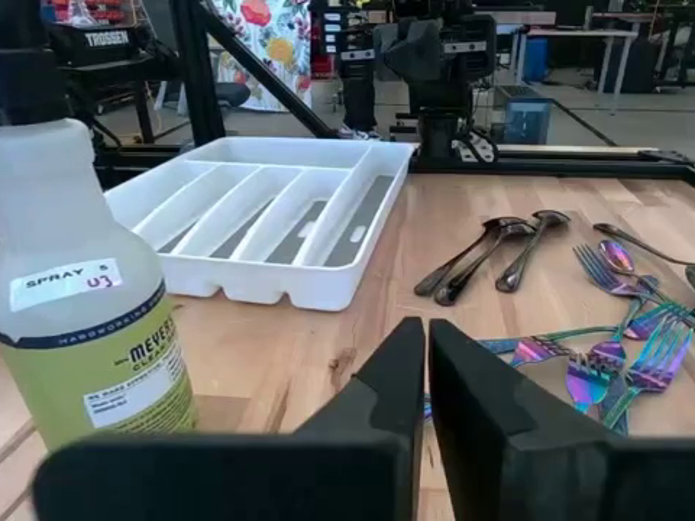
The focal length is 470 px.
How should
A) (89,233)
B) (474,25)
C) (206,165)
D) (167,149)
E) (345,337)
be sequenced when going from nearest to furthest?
(89,233) < (345,337) < (474,25) < (206,165) < (167,149)

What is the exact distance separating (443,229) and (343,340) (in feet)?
0.725

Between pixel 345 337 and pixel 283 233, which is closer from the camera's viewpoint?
pixel 345 337

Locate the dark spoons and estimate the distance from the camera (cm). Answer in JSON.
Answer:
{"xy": [494, 248], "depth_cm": 46.8}

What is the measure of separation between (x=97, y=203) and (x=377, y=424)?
6.78 inches

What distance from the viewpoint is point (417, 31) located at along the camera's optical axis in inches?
18.75

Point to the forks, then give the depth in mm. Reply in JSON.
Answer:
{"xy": [658, 372], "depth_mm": 298}

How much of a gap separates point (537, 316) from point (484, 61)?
0.997 feet

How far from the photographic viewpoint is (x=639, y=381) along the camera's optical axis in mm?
294

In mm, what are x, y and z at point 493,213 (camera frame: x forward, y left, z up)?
(561, -177, 57)

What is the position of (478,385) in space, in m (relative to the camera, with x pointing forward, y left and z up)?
(0.071, -0.020, -0.019)

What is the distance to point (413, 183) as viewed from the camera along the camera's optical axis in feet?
2.176

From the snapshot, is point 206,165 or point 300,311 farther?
point 206,165

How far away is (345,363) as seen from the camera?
334 millimetres

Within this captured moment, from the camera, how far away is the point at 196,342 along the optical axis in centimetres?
36.1

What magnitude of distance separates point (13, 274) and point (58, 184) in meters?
0.037

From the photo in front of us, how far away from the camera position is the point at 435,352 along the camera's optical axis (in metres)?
0.089

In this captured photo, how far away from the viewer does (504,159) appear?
0.709m

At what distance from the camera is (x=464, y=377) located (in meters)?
0.074
